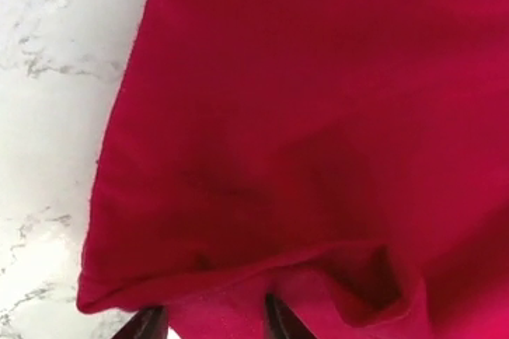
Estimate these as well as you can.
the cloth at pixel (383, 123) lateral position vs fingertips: 4.2 centimeters right.
